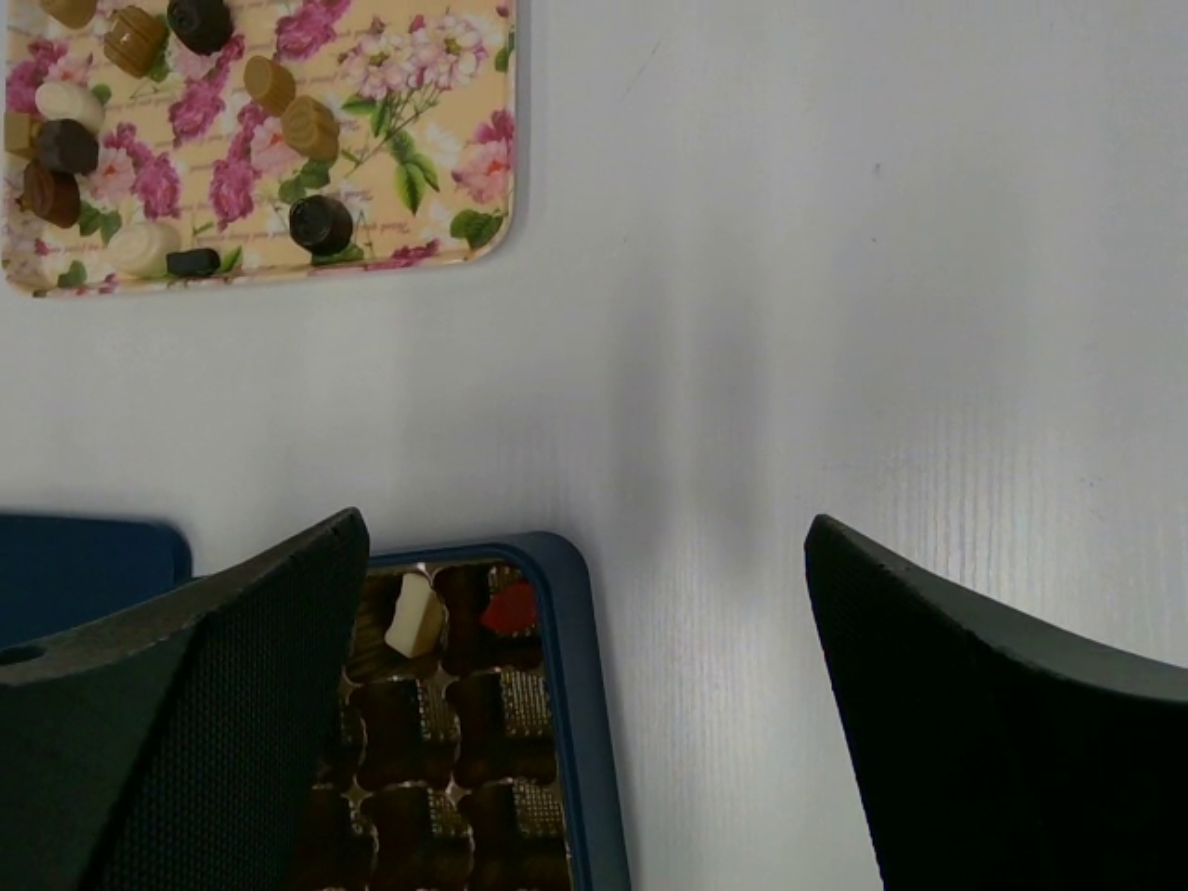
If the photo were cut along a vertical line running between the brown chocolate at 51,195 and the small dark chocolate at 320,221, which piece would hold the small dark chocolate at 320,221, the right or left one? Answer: right
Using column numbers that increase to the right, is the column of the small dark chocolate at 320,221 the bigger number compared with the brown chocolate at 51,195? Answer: yes
